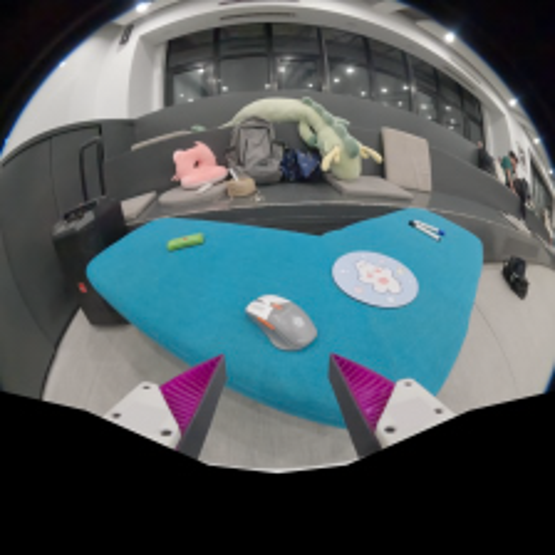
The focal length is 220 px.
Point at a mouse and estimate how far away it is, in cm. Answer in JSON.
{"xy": [283, 323], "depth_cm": 30.8}
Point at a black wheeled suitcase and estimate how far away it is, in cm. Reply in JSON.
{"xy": [100, 229], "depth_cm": 61.2}
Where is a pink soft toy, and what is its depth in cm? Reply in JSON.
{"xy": [196, 167], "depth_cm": 117.8}
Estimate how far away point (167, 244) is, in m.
0.621
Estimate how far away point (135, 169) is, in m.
1.157
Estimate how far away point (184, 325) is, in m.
0.352
